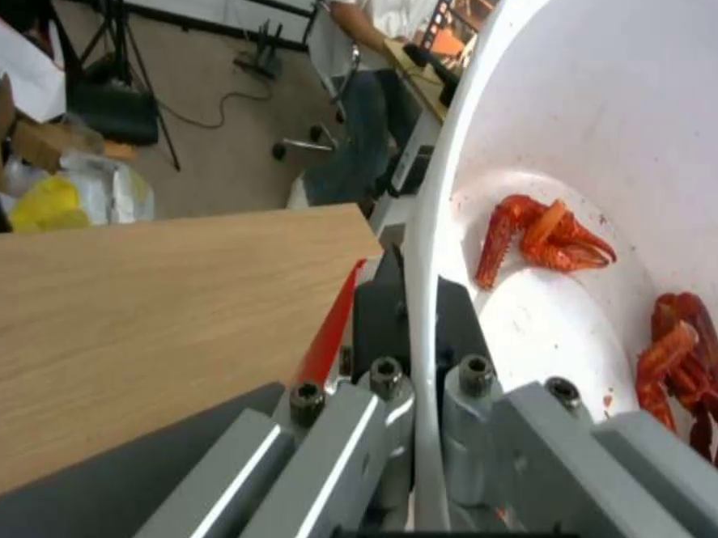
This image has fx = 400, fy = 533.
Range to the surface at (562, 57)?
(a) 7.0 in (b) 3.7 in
(a)
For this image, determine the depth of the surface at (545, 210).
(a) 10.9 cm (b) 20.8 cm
(b)
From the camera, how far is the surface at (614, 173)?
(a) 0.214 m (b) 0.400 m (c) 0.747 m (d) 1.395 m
(a)
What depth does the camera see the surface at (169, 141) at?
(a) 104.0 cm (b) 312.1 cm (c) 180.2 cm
(c)
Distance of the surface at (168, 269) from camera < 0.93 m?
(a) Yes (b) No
(a)
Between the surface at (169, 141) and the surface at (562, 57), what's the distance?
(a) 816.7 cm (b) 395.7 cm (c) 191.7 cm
(c)
